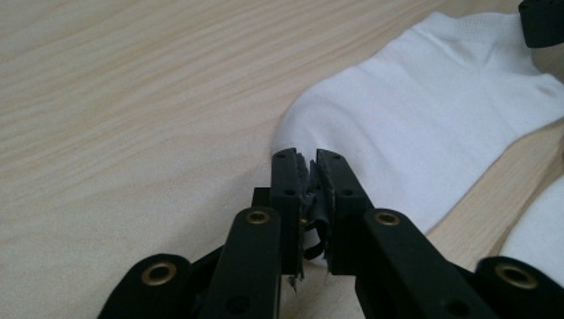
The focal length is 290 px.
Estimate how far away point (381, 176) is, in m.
0.114
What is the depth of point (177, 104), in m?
0.132
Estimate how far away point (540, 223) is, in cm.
12.3
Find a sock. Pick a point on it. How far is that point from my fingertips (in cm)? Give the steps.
Where the fingertips would meet: pixel (306, 178), depth ≈ 11.4 cm
Sock: pixel (422, 113), depth ≈ 14.1 cm
Forward = object depth - fingertip depth = 14.1 - 11.4 = 2.7 cm
Right of the fingertips ≈ 5.9 cm
Down from the fingertips ≈ -3.0 cm
Total distance = √(forward² + right² + down²) = √(2.7² + 5.9² + (-3.0)²) = 7.1 cm
